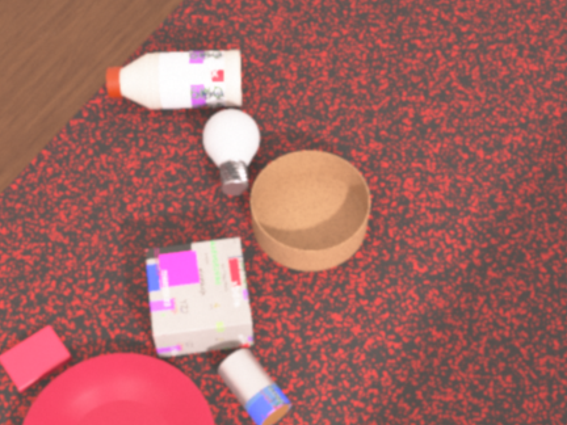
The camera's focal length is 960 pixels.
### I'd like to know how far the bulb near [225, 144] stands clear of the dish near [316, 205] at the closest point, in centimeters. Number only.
0.7

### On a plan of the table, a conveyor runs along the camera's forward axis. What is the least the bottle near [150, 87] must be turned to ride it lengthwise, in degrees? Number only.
87

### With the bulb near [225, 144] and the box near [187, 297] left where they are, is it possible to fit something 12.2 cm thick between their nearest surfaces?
no

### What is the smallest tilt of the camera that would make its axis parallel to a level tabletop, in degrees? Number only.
58

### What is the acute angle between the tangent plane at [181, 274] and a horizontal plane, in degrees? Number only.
0

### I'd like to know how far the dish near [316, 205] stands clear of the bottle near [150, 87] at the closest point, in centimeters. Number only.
8.5

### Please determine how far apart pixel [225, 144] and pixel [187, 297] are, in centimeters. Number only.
16.2

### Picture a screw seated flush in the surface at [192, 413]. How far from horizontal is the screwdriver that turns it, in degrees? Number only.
59

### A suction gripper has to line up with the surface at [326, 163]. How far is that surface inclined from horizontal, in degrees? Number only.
90

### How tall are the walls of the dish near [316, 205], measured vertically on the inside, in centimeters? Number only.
3.4

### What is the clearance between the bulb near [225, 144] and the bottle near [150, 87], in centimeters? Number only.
1.9

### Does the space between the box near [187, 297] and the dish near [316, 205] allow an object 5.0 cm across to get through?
no

